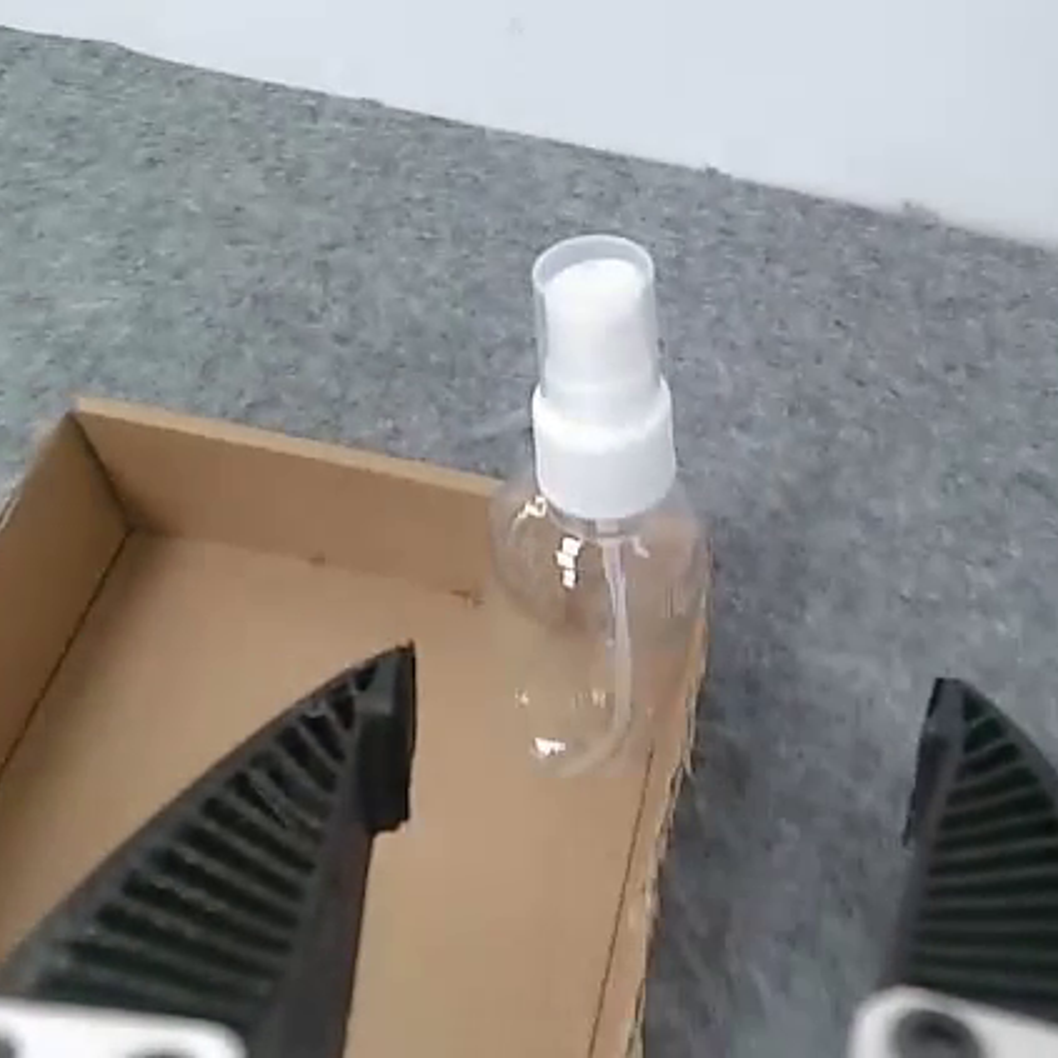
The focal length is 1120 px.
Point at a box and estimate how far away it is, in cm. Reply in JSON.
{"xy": [178, 571], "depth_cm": 30.4}
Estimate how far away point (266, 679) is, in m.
0.287
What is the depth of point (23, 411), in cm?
33.4
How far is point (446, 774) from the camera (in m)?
0.276
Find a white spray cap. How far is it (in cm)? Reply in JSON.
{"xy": [601, 406], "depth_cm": 17.3}
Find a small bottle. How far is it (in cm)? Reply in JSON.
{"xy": [571, 508], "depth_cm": 18.8}
